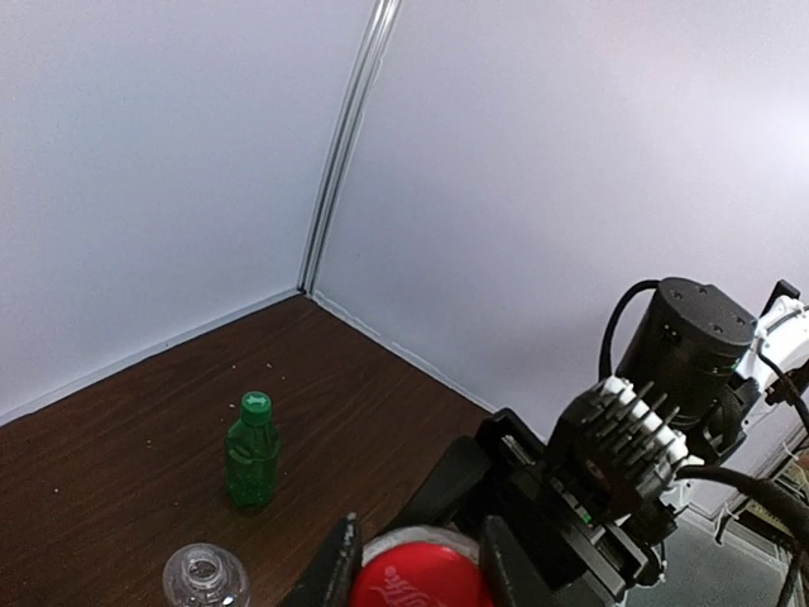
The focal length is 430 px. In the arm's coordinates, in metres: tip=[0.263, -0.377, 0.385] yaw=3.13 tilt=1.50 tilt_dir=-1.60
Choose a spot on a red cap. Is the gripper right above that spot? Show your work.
Red cap: pixel (420, 574)
Going straight down, the gripper lands: below the image
Offset right in the image ≈ -0.002 m
Offset up in the image ≈ -0.014 m (as if seen from straight overhead; perspective puts the point's pixel above the landing spot)
Image right, in the arm's axes = (cos(yaw), sin(yaw)) = (cos(3.13), sin(3.13)) = (-1.000, 0.012)
Image up, in the arm's axes = (-sin(yaw), cos(yaw)) = (-0.012, -1.000)
Move = offset right × image right + offset up × image up = -0.002 × (-1.000, 0.012) + (-0.014) × (-0.012, -1.000) = (0.002, 0.014) m
Target = tip + move = (0.263, -0.377) + (0.002, 0.014) = (0.265, -0.363) m
Length of the move = √(0.002² + 0.014²) = 0.014 m
Lined up (within 0.02 m)? 0.014 < 0.02, so yes
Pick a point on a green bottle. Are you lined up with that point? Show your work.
Green bottle: pixel (250, 443)
Going straight down, the gripper lands: below the image
Offset right in the image ≈ -0.102 m
Offset up in the image ≈ 0.225 m
Image right, in the arm's axes = (cos(yaw), sin(yaw)) = (cos(3.13), sin(3.13)) = (-1.000, 0.012)
Image up, in the arm's axes = (-sin(yaw), cos(yaw)) = (-0.012, -1.000)
Move = offset right × image right + offset up × image up = -0.102 × (-1.000, 0.012) + 0.225 × (-0.012, -1.000) = (0.099, -0.226) m
Target = tip + move = (0.263, -0.377) + (0.099, -0.226) = (0.362, -0.603) m
Length of the move = √(0.099² + (-0.226)²) = 0.247 m
Lined up (within 0.02 m)? 0.247 ≥ 0.02, so no
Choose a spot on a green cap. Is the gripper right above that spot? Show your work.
Green cap: pixel (257, 405)
Going straight down, the gripper lands: below the image
Offset right in the image ≈ -0.101 m
Offset up in the image ≈ 0.237 m
Image right, in the arm's axes = (cos(yaw), sin(yaw)) = (cos(3.13), sin(3.13)) = (-1.000, 0.012)
Image up, in the arm's axes = (-sin(yaw), cos(yaw)) = (-0.012, -1.000)
Move = offset right × image right + offset up × image up = -0.101 × (-1.000, 0.012) + 0.237 × (-0.012, -1.000) = (0.098, -0.238) m
Target = tip + move = (0.263, -0.377) + (0.098, -0.238) = (0.361, -0.615) m
Length of the move = √(0.098² + (-0.238)²) = 0.257 m
Lined up (within 0.02 m)? 0.257 ≥ 0.02, so no
